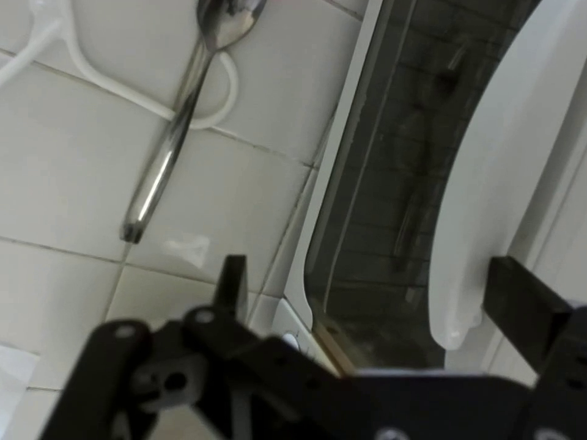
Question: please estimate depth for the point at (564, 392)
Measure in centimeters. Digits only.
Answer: 8.1

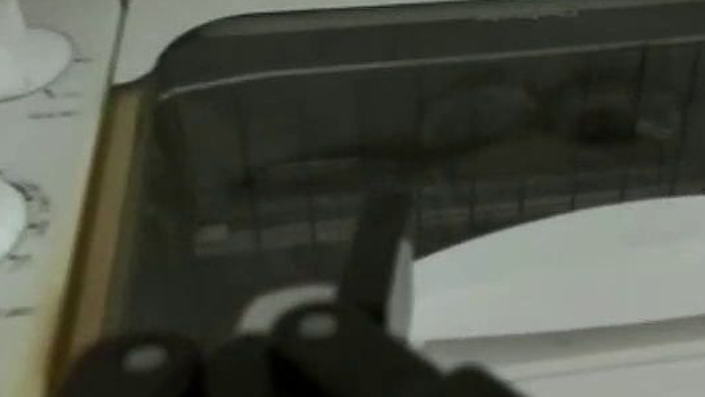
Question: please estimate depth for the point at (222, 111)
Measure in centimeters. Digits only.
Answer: 34.1

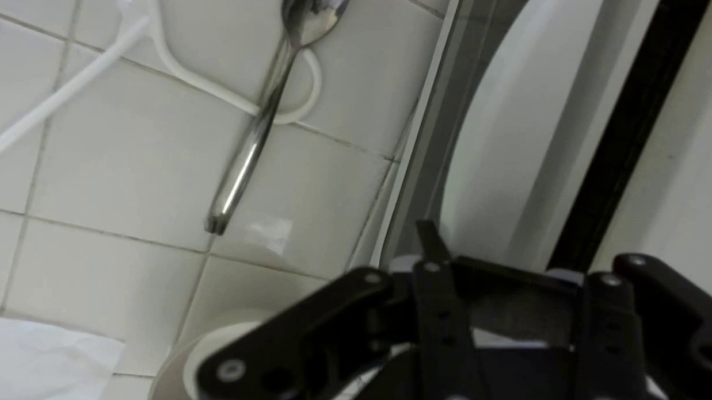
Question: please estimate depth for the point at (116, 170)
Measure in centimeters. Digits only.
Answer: 27.3

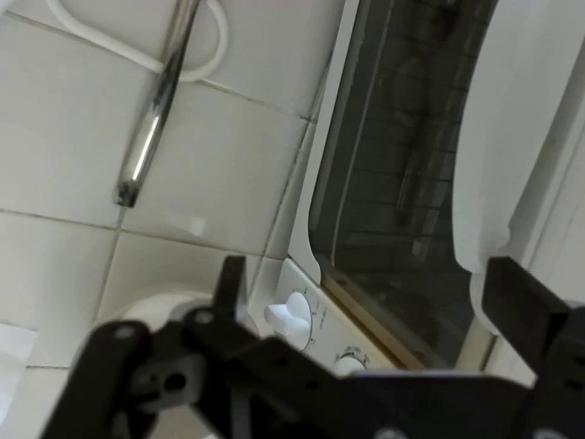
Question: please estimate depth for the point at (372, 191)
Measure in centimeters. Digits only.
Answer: 29.7

